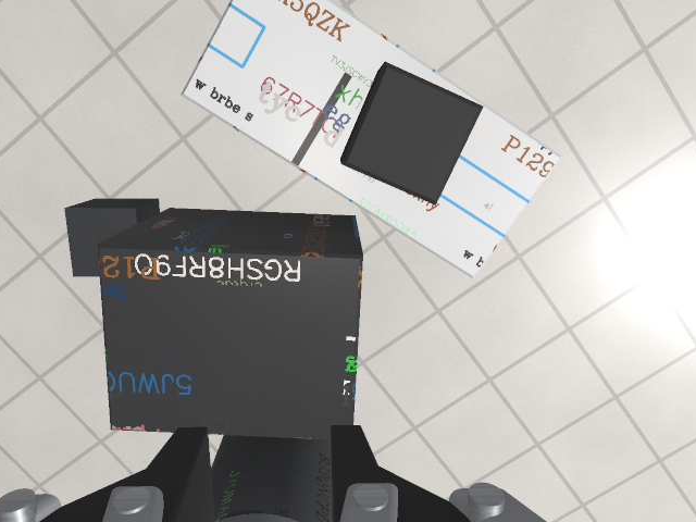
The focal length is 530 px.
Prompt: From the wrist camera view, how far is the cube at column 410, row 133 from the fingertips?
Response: 8.0 cm.

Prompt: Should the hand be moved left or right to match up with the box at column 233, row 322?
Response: Left.

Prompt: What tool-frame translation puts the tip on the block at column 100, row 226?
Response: Left 5.8 cm, up 3.1 cm and forward 7.7 cm.

